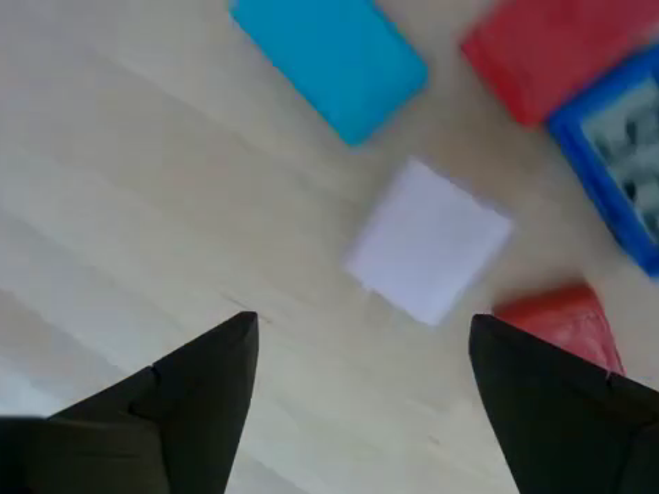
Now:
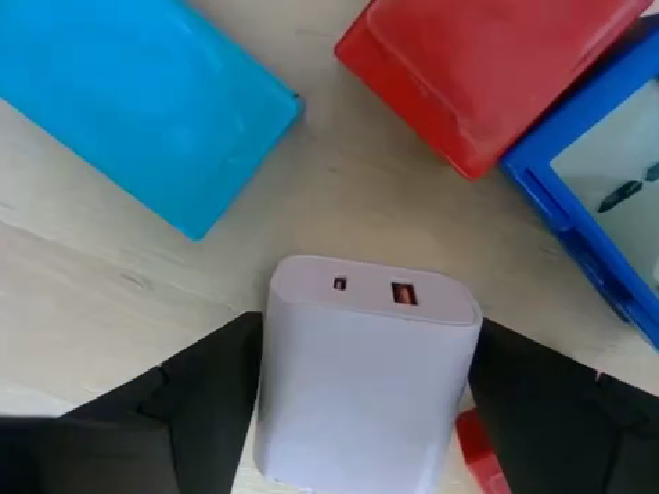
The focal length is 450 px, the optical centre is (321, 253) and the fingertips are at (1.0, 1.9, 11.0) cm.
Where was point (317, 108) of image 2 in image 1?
[437, 76]
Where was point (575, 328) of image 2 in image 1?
[586, 256]
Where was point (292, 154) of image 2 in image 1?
[418, 107]
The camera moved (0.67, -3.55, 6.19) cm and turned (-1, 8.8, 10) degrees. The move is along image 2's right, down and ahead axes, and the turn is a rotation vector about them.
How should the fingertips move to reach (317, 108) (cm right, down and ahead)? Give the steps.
In image 1: (437, 76)
Lens distortion: small
With the camera's turn undone = (437, 76) rotated by (1, -8.8, -10) degrees = (334, 60)
Parallax in y = 60 − 108 = -48 px
Pixels from centre = 60 − 253 = -193 px
Depth = (focal length × move down − pixels from centre × move ahead) ÷ parallax = (450 × (-3.55) − (-193) × 6.19) ÷ (-48) = (-1597.5 − (-1194.67)) ÷ (-48) = -402.83 ÷ (-48) = 8.4 cm
Right of the camera = (x − centre x) × depth ÷ focal length = (317 − 321) × 8.4 ÷ 450 = -0.1 cm
Down from the camera = (y − centre y) × depth ÷ focal length = (108 − 253) × 8.4 ÷ 450 = -2.7 cm
Offset = (right, down, depth) − fingertips = (-0.1, -2.7, 8.4) − (1.0, 1.9, 11.0) = (-1.1, -4.6, -2.6) cm
Is that point where the fingertips would close? no
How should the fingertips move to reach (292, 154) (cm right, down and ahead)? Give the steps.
In image 1: (418, 107)
Lens distortion: small
With the camera's turn undone = (418, 107) rotated by (1, -8.8, -10) degrees = (321, 92)
Parallax in y = 92 − 154 = -62 px
Pixels from centre = 92 − 253 = -161 px
Depth = (focal length × move down − pixels from centre × move ahead) ÷ parallax = (450 × (-3.55) − (-161) × 6.19) ÷ (-62) = (-1597.5 − (-996.59)) ÷ (-62) = -600.91 ÷ (-62) = 9.7 cm
Right of the camera = (x − centre x) × depth ÷ focal length = (292 − 321) × 9.7 ÷ 450 = -0.6 cm
Down from the camera = (y − centre y) × depth ÷ focal length = (154 − 253) × 9.7 ÷ 450 = -2.1 cm
Offset = (right, down, depth) − fingertips = (-0.6, -2.1, 9.7) − (1.0, 1.9, 11.0) = (-1.6, -4.0, -1.3) cm
Is that point where the fingertips would close? no
